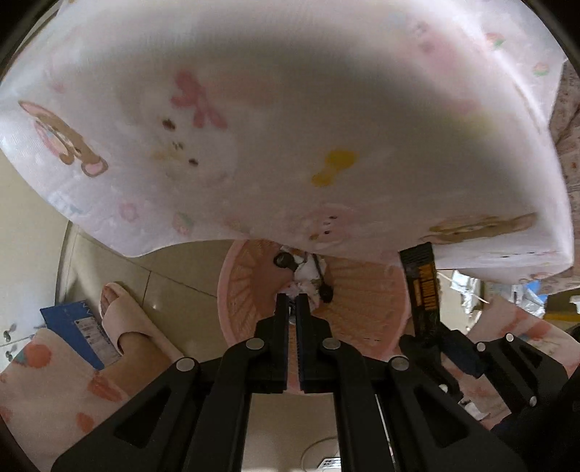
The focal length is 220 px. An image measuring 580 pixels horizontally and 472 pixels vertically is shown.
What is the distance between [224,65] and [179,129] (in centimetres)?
3.9

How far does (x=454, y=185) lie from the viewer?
71 mm

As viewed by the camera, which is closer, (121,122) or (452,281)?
(121,122)

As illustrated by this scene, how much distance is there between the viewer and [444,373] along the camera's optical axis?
0.086 metres

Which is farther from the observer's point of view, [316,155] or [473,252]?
[473,252]

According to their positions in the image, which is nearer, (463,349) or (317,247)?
(463,349)

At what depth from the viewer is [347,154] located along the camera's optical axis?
0.242ft

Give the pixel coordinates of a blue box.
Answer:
(78, 332)

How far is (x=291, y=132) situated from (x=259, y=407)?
55.5 cm

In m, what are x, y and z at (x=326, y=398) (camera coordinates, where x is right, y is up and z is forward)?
(0.094, -0.387, 0.449)

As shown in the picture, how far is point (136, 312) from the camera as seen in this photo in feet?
1.199

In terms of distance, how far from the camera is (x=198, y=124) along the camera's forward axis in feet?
0.223

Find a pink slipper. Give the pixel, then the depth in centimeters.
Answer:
(123, 320), 33.4 centimeters

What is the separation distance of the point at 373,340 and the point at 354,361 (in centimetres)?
25.7

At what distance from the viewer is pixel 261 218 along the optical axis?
0.169 metres

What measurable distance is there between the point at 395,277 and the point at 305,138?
0.881 feet

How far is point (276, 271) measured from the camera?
17.33 inches

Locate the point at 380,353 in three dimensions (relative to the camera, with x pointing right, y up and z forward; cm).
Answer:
(12.2, -14.9, 25.5)

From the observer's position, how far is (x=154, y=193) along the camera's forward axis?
0.154m
